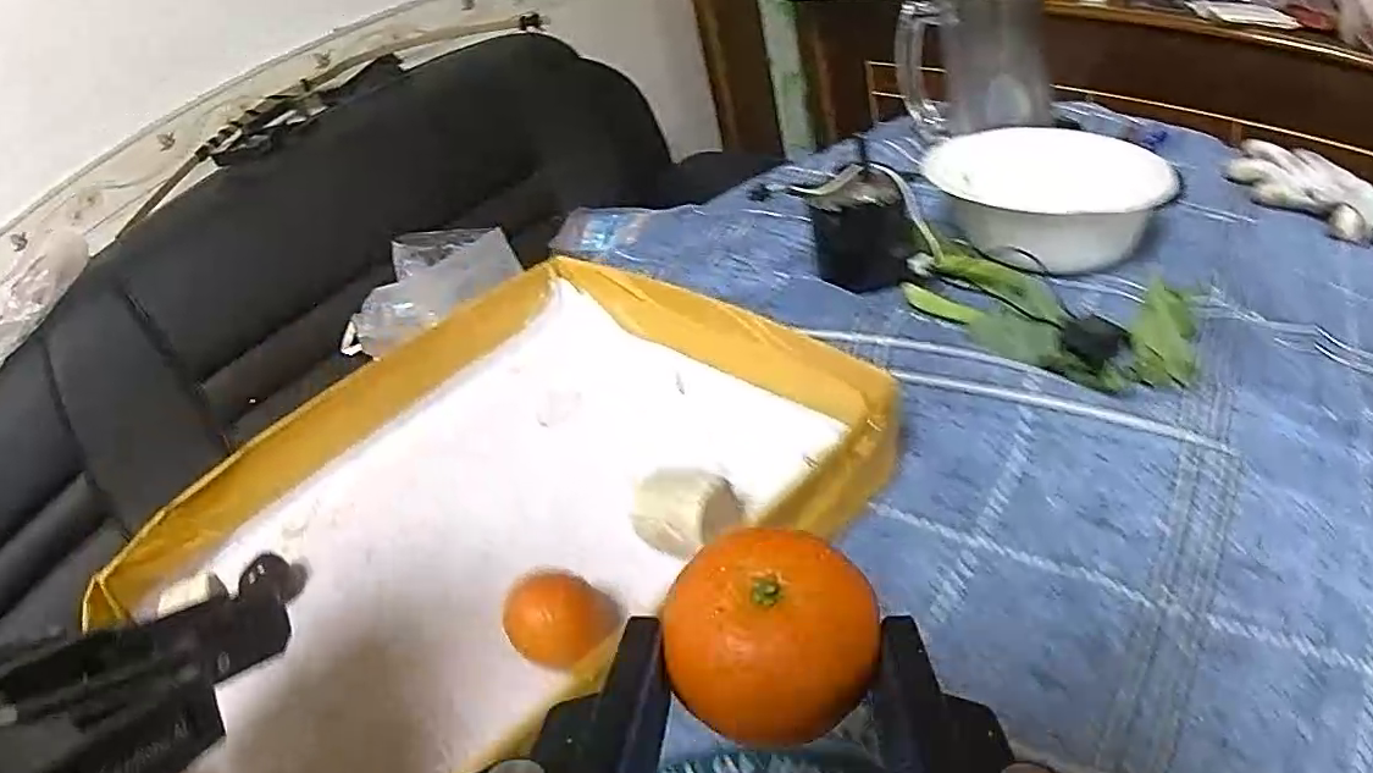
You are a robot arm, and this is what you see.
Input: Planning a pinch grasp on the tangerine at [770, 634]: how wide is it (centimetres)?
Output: 3.2
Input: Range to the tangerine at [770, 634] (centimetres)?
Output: 10.1
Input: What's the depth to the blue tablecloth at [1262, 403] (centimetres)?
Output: 28.0
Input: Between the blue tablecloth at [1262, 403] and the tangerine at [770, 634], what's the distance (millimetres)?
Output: 287
